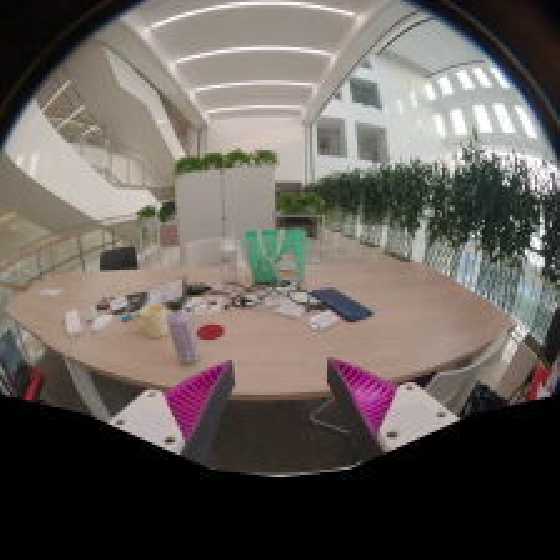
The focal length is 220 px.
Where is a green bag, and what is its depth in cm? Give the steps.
Position in the image: (276, 256)
Edges: (248, 257), (303, 257)
Apparent size = 303 - 248 = 55 px
Actual size ≈ 26.2 cm
Depth = focal length * actual size / apparent size = 220 * 26.2 / 55 = 104.8 cm
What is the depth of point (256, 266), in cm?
104.5
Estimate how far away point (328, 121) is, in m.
6.06
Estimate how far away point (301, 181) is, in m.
7.42
